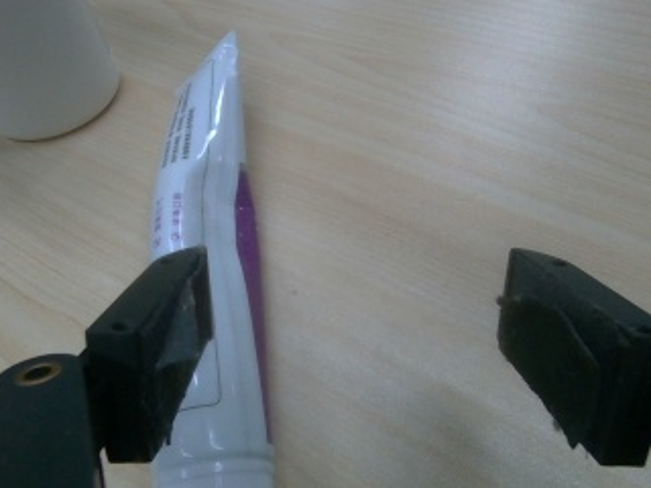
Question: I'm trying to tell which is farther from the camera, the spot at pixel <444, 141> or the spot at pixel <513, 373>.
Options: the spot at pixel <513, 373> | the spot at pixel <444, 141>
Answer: the spot at pixel <444, 141>

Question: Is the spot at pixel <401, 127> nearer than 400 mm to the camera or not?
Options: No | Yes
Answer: Yes

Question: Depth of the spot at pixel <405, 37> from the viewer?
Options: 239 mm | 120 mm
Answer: 239 mm

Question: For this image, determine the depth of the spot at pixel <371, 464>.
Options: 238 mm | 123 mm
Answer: 123 mm

